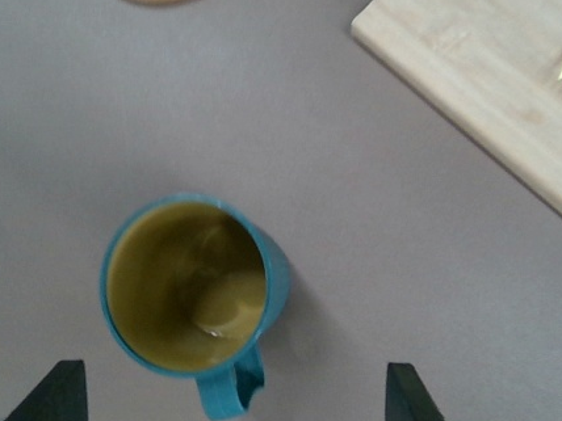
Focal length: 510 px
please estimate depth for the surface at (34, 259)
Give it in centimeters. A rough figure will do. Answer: The depth is 35 centimeters.
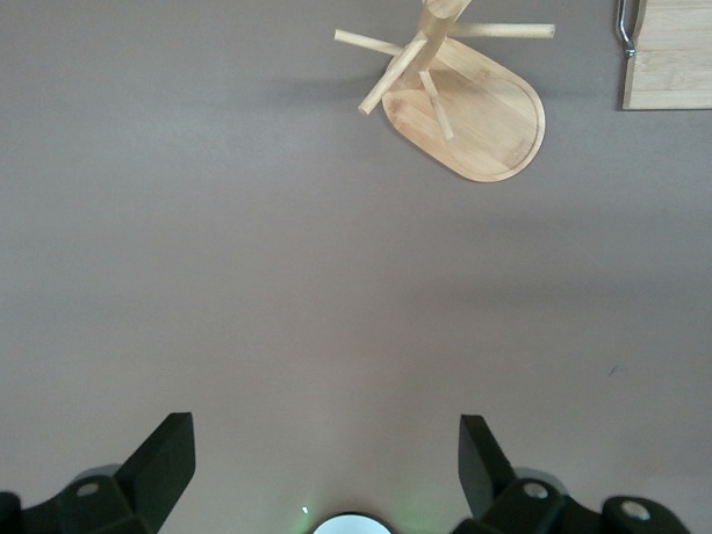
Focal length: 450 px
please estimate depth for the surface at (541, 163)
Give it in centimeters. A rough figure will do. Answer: The depth is 59 centimeters.
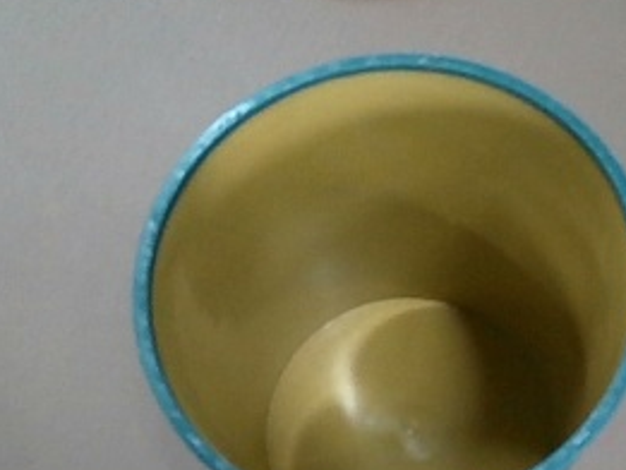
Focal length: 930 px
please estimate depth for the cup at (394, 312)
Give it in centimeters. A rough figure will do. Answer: The depth is 24 centimeters.
